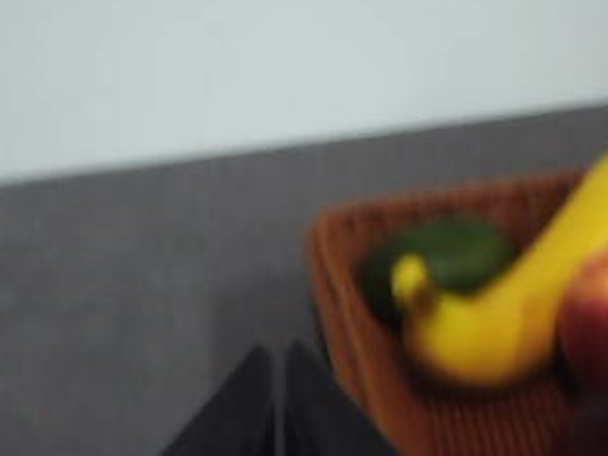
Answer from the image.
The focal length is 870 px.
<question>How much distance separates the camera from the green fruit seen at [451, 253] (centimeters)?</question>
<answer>43.3</answer>
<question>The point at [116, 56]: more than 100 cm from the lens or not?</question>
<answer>No.</answer>
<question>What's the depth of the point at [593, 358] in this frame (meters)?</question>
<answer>0.362</answer>
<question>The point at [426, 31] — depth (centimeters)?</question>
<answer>72.5</answer>
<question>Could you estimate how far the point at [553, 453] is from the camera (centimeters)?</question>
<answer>31.4</answer>
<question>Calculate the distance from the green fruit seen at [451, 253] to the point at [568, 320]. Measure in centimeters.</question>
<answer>7.4</answer>
